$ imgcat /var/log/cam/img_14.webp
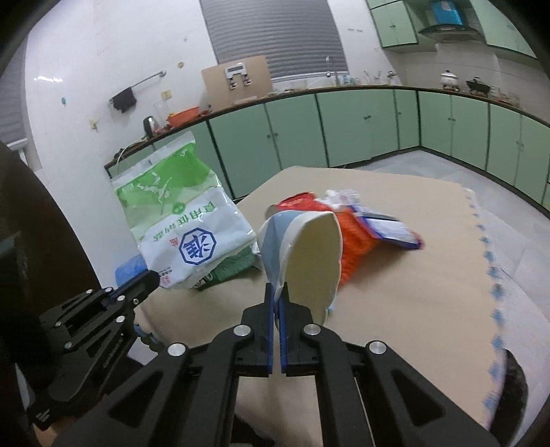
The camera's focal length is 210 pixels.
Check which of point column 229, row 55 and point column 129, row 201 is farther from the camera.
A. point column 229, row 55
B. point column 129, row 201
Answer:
A
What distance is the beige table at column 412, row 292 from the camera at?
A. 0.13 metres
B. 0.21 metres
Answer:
B
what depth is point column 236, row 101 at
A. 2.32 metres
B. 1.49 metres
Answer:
B
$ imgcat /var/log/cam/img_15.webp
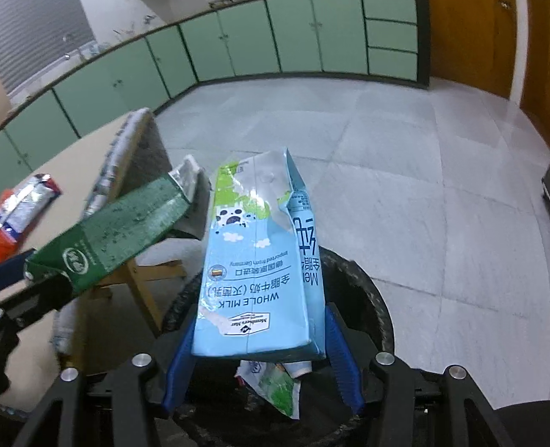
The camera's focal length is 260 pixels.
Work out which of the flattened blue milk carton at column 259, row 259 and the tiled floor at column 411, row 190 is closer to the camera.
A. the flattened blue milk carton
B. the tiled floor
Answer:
A
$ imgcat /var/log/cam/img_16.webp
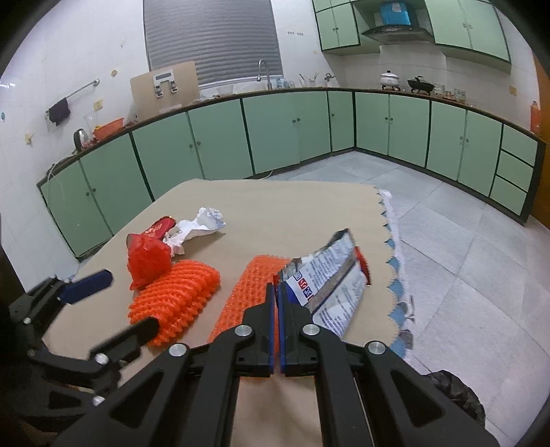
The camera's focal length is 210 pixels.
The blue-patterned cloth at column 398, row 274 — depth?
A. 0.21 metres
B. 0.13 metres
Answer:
A
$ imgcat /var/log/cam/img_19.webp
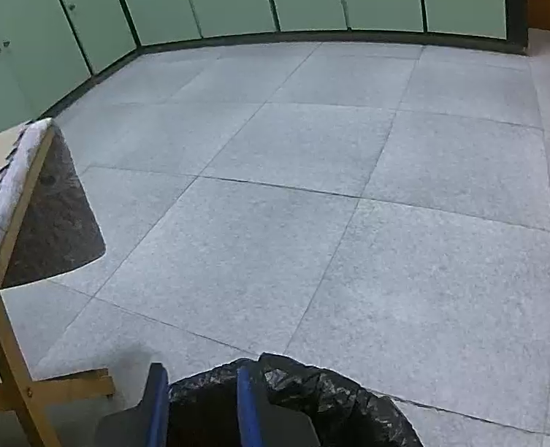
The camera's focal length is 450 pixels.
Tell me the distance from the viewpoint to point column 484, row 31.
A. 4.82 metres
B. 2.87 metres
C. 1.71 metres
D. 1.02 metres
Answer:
C
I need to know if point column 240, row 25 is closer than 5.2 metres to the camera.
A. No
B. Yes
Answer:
B
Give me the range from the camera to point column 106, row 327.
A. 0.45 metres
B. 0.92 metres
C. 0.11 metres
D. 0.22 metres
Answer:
B
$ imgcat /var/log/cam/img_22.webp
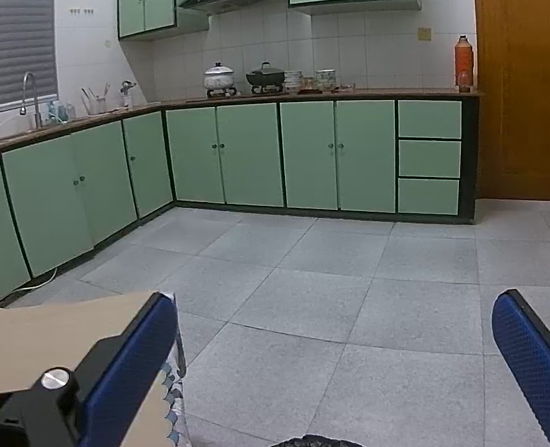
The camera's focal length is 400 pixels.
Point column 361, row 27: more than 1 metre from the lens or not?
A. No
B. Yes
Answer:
B
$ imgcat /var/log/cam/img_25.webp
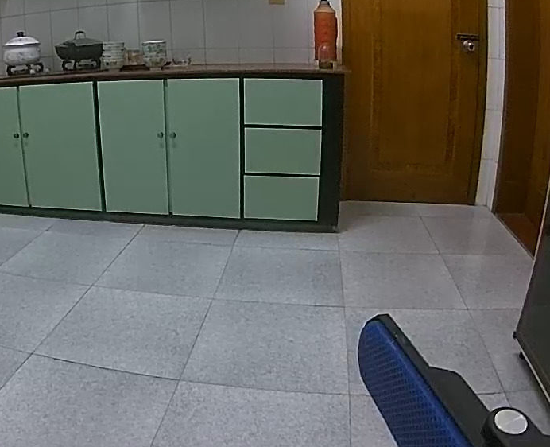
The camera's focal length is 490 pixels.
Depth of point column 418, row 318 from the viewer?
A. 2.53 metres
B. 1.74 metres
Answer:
B
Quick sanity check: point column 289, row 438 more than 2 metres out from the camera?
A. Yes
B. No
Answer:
B
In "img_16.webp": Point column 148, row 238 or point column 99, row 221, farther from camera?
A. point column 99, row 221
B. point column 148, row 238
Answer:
A
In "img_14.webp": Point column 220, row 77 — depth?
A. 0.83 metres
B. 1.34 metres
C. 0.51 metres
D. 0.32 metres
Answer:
B
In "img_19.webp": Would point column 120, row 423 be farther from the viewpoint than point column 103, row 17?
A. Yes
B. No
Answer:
B
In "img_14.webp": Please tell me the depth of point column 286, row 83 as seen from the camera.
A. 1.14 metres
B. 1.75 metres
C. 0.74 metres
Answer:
B
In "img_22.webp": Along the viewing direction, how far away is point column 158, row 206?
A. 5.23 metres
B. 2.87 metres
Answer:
B
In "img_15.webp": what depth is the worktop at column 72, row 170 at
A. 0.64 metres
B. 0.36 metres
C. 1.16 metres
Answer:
B
